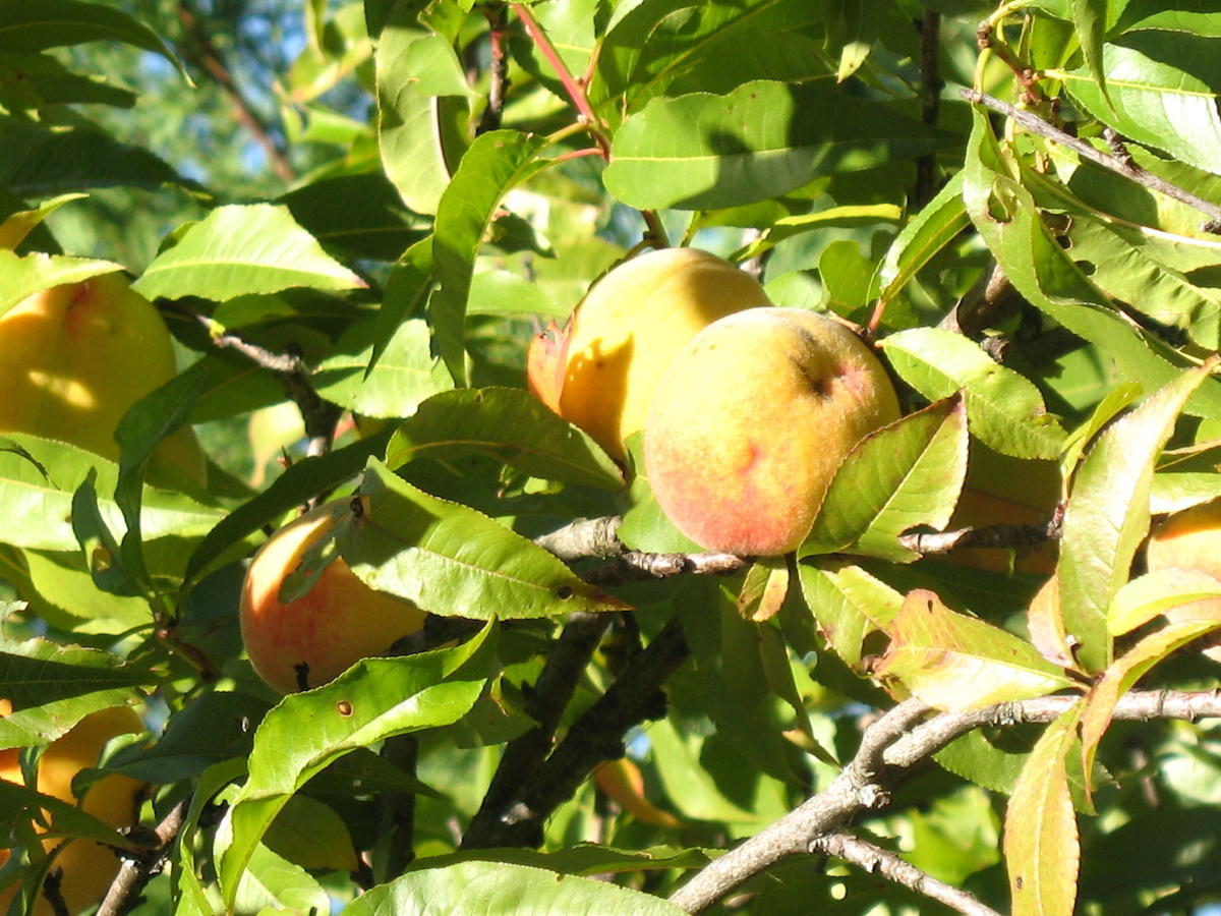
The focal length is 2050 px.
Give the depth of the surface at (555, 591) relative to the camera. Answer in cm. ~51.6 centimeters
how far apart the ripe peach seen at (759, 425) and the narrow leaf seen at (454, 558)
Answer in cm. ~8.4 centimeters
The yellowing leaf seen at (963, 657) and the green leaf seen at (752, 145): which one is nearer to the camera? The yellowing leaf
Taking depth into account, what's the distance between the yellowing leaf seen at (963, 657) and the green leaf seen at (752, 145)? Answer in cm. ~17.7 centimeters
